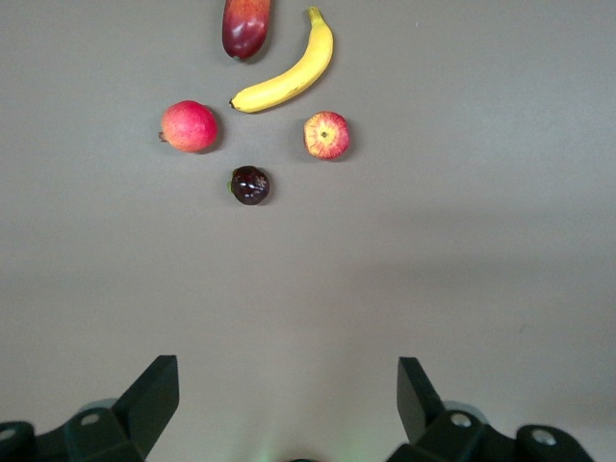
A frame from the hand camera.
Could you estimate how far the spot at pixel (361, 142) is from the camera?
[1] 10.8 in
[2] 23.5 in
[2]
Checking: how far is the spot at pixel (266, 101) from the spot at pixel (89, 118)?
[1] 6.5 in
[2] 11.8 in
[2]
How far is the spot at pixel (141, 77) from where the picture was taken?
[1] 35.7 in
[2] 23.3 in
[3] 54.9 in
[2]
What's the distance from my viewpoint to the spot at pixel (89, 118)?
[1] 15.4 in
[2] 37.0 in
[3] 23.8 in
[3]
